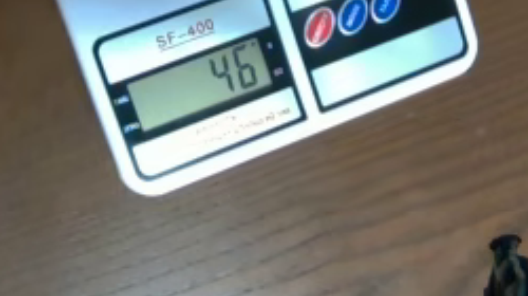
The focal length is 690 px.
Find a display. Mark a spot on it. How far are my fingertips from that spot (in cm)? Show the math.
Where the fingertips would meet: at (195, 294), depth ≈ 9.5 cm
Display: at (222, 75), depth ≈ 25.7 cm
Ahead = object depth - fingertip depth = 25.7 - 9.5 = 16.2 cm
Right of the fingertips ≈ 0.9 cm
Down from the fingertips ≈ -2.5 cm
Total distance = sqrt(ahead^2 + right^2 + down^2) = sqrt(16.2^2 + 0.9^2 + (-2.5)^2) = 16.4 cm
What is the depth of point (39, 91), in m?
0.264
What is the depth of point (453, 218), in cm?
28.5
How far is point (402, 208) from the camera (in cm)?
28.2
